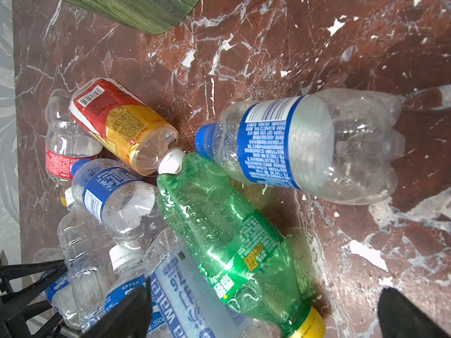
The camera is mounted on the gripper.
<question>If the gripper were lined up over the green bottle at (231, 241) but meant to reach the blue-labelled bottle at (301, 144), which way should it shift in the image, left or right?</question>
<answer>right</answer>
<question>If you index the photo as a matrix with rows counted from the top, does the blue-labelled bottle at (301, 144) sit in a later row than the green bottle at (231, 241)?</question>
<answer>no</answer>
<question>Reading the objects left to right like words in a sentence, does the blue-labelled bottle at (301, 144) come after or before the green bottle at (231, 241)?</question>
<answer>after</answer>
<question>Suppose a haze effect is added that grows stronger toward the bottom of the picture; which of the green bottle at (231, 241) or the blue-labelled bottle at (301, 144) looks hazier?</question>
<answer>the green bottle</answer>
